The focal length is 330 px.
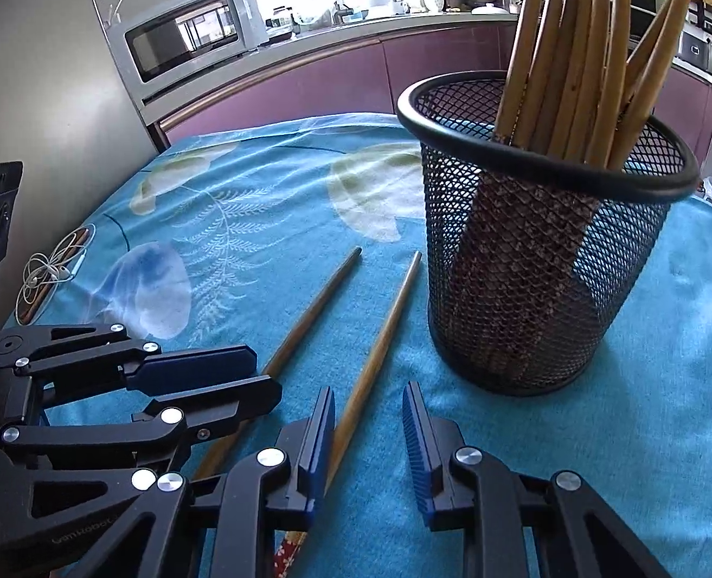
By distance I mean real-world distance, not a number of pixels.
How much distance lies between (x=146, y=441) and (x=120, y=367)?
0.053 meters

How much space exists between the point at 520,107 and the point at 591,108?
28 mm

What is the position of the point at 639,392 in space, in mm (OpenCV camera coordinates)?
(122, 42, 99)

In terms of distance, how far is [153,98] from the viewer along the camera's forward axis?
64.6 cm

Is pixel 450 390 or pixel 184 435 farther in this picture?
pixel 450 390

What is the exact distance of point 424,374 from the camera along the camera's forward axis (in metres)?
0.132

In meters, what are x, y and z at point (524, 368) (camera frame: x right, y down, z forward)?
(0.060, 0.028, 0.106)

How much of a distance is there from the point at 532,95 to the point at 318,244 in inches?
5.74

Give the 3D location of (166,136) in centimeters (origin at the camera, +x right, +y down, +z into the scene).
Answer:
(-39.4, -32.6, 56.1)

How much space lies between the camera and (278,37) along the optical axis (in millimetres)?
894

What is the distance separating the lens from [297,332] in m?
0.157

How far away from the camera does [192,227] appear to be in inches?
10.08

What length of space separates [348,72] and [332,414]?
39.17 inches

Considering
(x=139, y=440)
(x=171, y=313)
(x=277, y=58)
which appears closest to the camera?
(x=139, y=440)

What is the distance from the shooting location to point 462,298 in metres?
0.109

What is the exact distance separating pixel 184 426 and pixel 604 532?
12.0cm

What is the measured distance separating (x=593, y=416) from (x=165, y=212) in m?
0.368

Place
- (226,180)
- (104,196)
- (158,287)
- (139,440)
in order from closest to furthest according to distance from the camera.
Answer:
(139,440)
(158,287)
(226,180)
(104,196)

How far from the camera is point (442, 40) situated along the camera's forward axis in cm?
105.7

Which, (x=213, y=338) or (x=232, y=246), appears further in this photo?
(x=232, y=246)

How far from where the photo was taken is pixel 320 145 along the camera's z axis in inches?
11.65

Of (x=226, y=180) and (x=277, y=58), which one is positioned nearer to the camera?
(x=226, y=180)

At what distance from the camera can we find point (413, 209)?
0.678 feet
